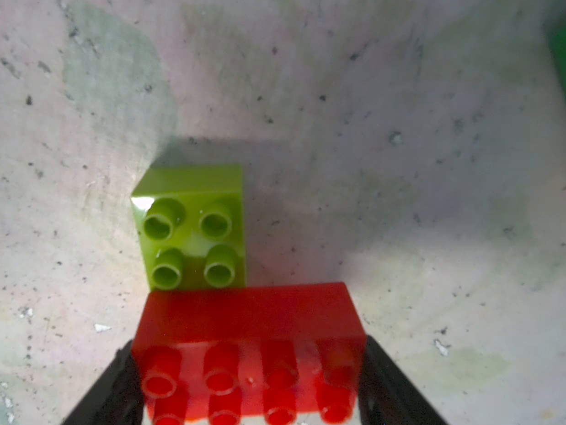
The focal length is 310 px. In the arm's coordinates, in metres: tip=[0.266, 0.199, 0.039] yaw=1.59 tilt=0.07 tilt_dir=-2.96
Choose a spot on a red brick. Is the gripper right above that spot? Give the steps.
Red brick: pixel (250, 312)
Spot straight below the gripper: (244, 349)
Offset right in the image ≈ 0.001 m
Offset up in the image ≈ 0.018 m
Image right, in the arm's axes = (cos(yaw), sin(yaw)) = (cos(1.59), sin(1.59)) = (-0.019, 1.000)
Image up, in the arm's axes = (-sin(yaw), cos(yaw)) = (-1.000, -0.019)
Move = offset right · image right + offset up · image up = 0.001 · (-0.019, 1.000) + 0.018 · (-1.000, -0.019) = (-0.018, 0.001) m
Goal = tip + move = (0.266, 0.199) + (-0.018, 0.001) = (0.248, 0.200) m
Length of the move = √((-0.018)² + 0.001²) = 0.018 m
Lined up (within 0.02 m)? 0.018 < 0.02, so yes
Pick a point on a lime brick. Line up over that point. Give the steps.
Lime brick: pixel (193, 221)
Spot straight below the gripper: (244, 349)
Offset right in the image ≈ -0.014 m
Offset up in the image ≈ 0.039 m
Image right, in the arm's axes = (cos(yaw), sin(yaw)) = (cos(1.59), sin(1.59)) = (-0.019, 1.000)
Image up, in the arm's axes = (-sin(yaw), cos(yaw)) = (-1.000, -0.019)
Move = offset right · image right + offset up · image up = -0.014 · (-0.019, 1.000) + 0.039 · (-1.000, -0.019) = (-0.039, -0.015) m
Goal = tip + move = (0.266, 0.199) + (-0.039, -0.015) = (0.227, 0.184) m
Length of the move = √((-0.039)² + (-0.015)²) = 0.042 m
Lined up before moving (within 0.02 m)? 0.042 ≥ 0.02, so no
